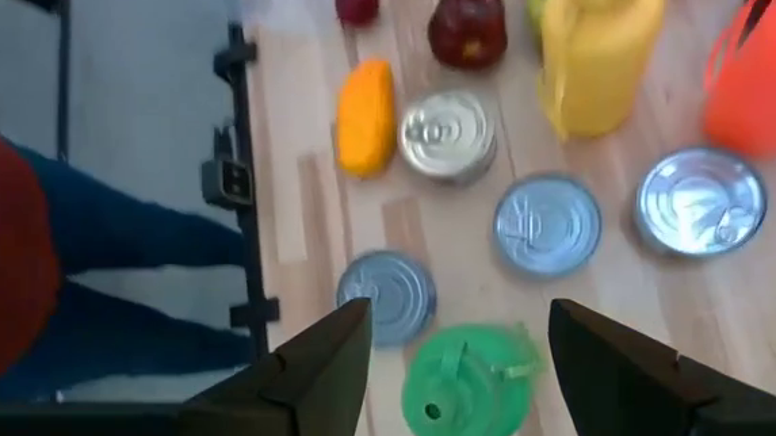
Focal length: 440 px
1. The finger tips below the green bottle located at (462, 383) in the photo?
No.
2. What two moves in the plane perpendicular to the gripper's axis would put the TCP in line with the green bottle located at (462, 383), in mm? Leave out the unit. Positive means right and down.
(9, 77)
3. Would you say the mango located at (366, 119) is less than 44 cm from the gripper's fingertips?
Yes.
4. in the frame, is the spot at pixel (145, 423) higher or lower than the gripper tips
Lower.
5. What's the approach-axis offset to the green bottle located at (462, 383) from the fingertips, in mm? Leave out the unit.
72
